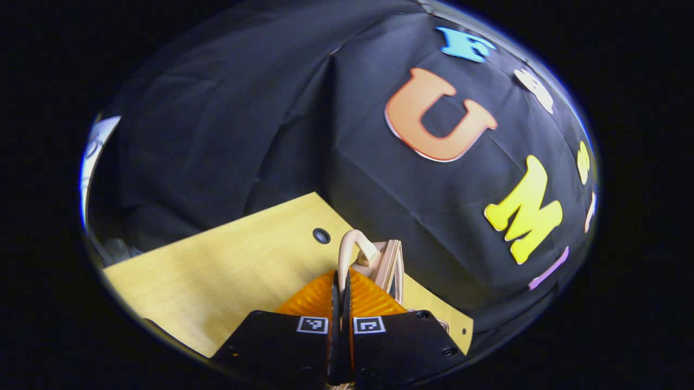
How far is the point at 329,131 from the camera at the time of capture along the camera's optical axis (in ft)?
1.490

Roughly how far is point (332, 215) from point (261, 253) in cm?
26.5

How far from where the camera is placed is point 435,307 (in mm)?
407

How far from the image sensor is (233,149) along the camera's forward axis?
0.395 m

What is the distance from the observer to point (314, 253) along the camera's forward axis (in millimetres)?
347

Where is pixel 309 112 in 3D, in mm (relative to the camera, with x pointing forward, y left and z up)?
(445, 109, 285)

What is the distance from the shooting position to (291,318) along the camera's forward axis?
60mm

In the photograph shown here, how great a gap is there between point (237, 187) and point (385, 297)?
1.861ft

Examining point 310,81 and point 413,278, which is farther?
point 413,278

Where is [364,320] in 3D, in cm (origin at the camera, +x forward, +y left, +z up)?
(6.3, -0.9, -6.8)

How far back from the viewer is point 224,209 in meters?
0.507

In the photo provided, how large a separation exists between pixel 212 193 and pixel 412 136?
629mm

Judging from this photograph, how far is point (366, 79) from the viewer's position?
376 mm

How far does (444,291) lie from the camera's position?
1.474 ft

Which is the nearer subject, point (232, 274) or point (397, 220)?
point (232, 274)

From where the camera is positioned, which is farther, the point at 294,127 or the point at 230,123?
the point at 294,127

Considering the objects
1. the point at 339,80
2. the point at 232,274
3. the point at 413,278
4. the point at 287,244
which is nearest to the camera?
the point at 232,274

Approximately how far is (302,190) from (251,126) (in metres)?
0.292

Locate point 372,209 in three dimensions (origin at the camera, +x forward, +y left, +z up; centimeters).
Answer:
(47.8, -7.5, -4.1)

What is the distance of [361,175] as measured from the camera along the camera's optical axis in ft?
1.517

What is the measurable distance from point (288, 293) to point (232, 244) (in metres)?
0.134

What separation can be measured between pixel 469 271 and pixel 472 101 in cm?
58.4

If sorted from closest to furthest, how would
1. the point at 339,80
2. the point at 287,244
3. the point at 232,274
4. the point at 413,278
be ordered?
the point at 232,274, the point at 287,244, the point at 339,80, the point at 413,278
